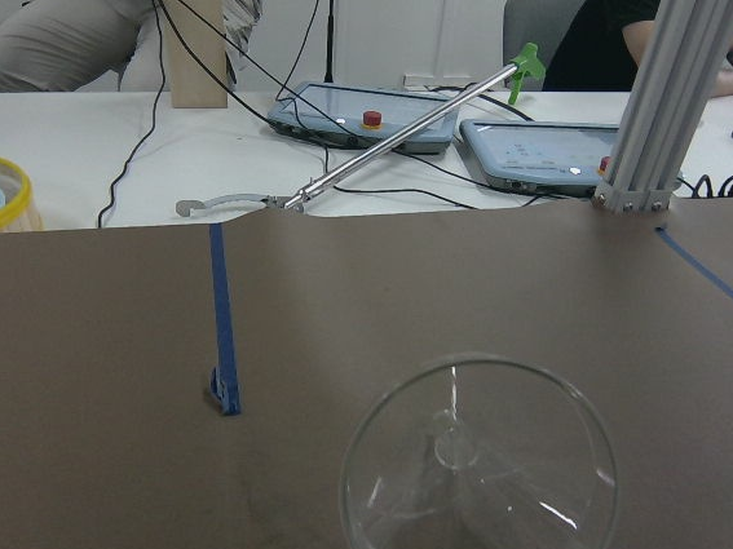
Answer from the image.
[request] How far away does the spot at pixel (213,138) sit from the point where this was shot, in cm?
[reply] 85.9
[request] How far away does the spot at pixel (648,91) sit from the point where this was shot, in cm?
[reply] 54.5
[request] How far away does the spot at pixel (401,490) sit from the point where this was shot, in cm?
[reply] 30.2
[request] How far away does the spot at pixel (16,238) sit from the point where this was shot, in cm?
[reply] 47.0
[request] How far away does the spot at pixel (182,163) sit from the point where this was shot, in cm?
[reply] 78.6
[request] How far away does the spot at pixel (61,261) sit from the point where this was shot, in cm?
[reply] 44.8
